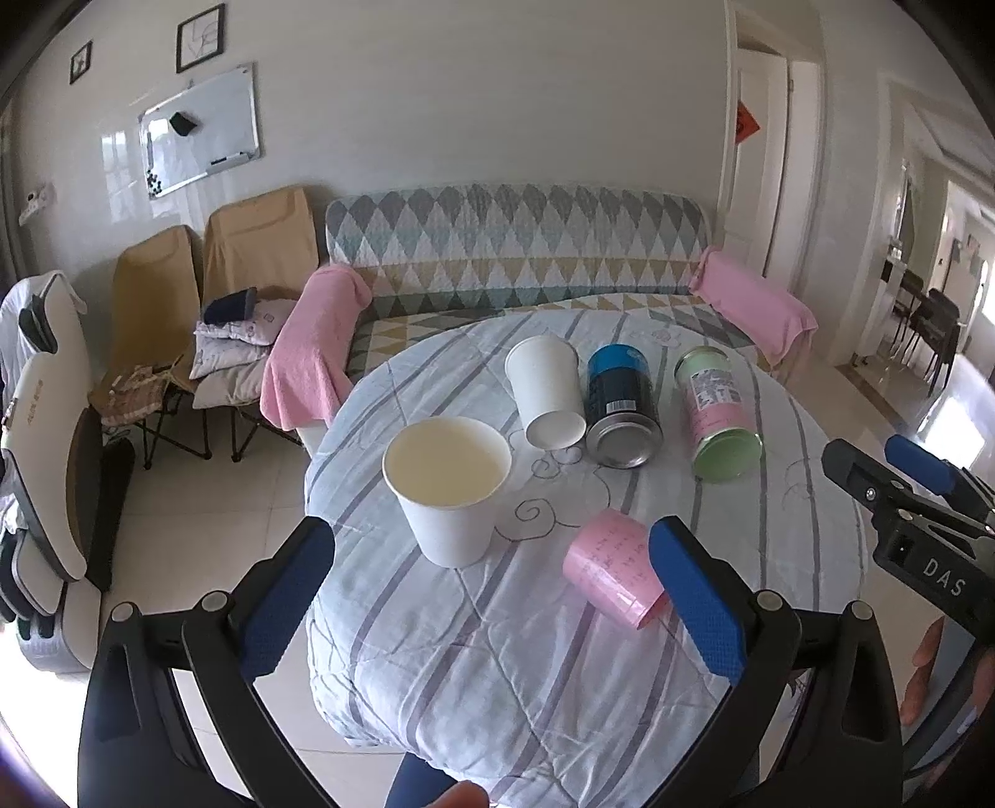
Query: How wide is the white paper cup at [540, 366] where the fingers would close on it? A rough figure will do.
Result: ~55 millimeters
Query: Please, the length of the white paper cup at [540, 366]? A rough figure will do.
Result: ~102 millimeters
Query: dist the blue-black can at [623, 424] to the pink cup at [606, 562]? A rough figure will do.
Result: ~118 millimeters
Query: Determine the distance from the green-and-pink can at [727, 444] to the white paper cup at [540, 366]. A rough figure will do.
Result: ~172 millimeters
